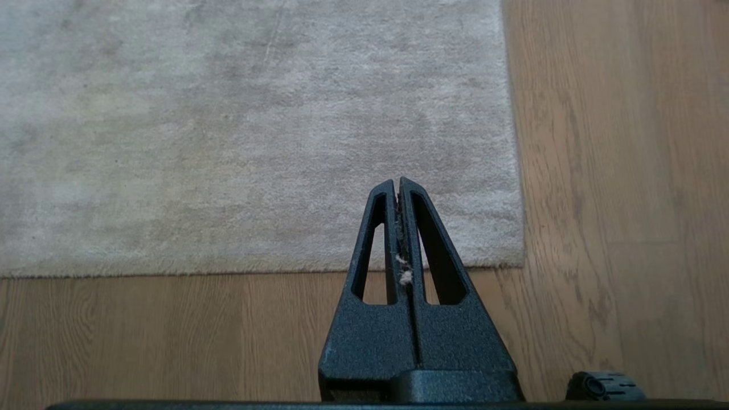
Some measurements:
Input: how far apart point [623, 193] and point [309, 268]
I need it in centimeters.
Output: Estimated: 57.6 cm.
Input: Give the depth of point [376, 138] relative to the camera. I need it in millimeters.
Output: Roughly 687 mm.
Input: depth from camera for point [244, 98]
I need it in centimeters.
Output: Looks like 71.1 cm.
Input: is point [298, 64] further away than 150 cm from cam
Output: No.
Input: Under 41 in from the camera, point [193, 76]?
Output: Yes.
